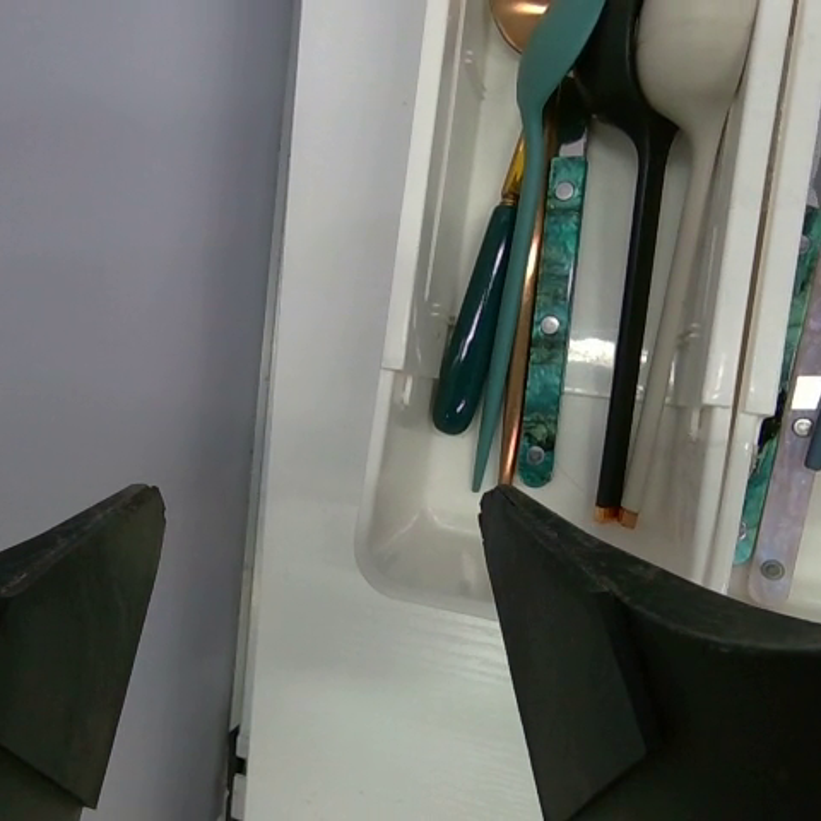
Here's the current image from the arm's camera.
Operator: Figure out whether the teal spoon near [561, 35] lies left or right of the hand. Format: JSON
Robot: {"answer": "right"}
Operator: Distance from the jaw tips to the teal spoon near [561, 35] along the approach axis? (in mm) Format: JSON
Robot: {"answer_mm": 140}
